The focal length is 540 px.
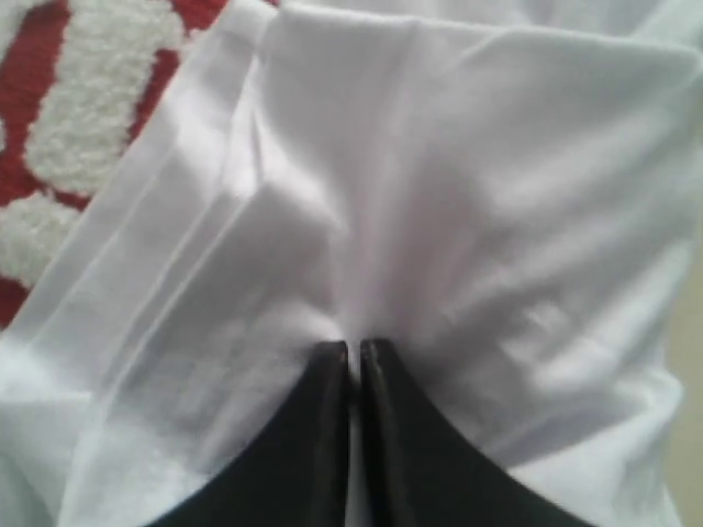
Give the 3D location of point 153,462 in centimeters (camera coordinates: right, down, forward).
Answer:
(-4.2, 4.3, 12.0)

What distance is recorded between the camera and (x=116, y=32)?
0.137 meters

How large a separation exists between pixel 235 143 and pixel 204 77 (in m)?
0.021

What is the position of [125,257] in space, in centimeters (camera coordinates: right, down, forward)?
(-5.2, -0.1, 12.9)

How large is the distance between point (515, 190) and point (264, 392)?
71 mm

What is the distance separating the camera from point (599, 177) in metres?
0.123

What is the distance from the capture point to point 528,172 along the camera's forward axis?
0.401ft

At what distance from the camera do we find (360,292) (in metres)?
0.126

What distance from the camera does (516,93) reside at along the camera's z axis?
12.4cm

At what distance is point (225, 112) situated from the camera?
0.434ft

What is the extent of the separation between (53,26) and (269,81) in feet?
0.188

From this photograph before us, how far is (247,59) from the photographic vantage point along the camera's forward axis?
13.3cm

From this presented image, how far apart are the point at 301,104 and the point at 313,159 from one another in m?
0.014

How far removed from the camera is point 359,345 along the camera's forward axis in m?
0.126
